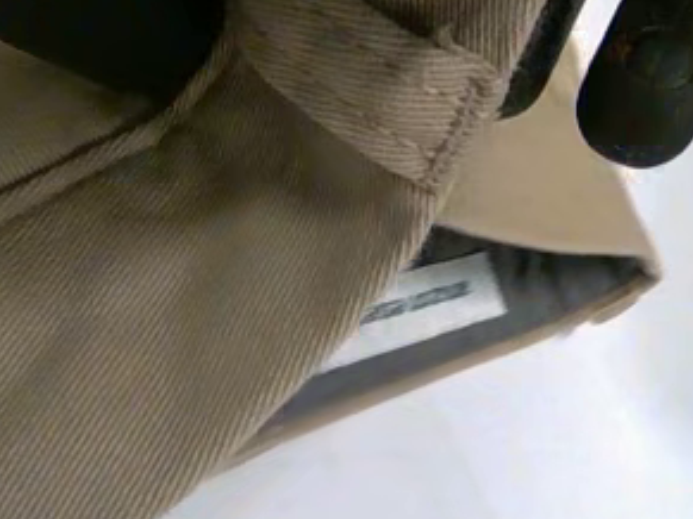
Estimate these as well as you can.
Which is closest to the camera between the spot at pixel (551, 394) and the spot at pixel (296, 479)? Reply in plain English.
It looks like the spot at pixel (296, 479) is nearer.
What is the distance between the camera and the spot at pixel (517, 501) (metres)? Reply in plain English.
I'd say 0.235 m.
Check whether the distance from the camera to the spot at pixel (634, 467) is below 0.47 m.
Yes
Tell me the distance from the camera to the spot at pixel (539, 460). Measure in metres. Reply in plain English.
Approximately 0.244 m.
